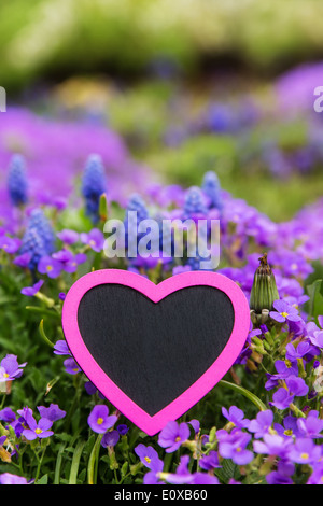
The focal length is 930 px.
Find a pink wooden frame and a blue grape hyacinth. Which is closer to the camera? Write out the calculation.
Pink wooden frame: at (155, 297), depth ≈ 42.5 cm
Blue grape hyacinth: at (93, 185), depth ≈ 58.9 cm
Depths: 42.5 < 58.9
Answer: pink wooden frame
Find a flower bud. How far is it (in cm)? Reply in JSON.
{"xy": [263, 287], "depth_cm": 43.5}
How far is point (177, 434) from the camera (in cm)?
40.4
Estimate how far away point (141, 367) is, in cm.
41.8
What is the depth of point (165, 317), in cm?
42.4
